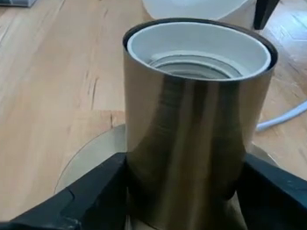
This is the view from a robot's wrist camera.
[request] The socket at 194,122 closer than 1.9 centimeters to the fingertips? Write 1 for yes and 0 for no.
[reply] 0
